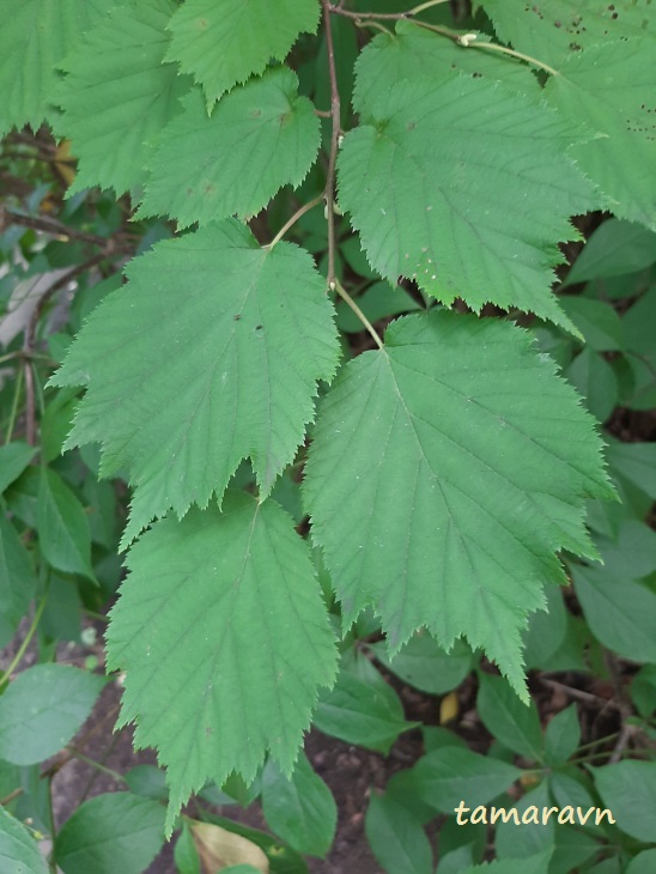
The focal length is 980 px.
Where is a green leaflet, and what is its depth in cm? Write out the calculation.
Pixel: (451, 483)
Opposite edges: (448, 644), (451, 314)
Span in pixels = √((451 - 448)² + (644 - 314)²) = 330 px
Actual span ≈ 8.7 cm
Distance = focal length · actual span / span in pixels = 980 · 8.7 / 330 = 25.8 cm
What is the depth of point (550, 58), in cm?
28.5
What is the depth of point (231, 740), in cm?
26.3
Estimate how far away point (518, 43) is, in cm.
28.7
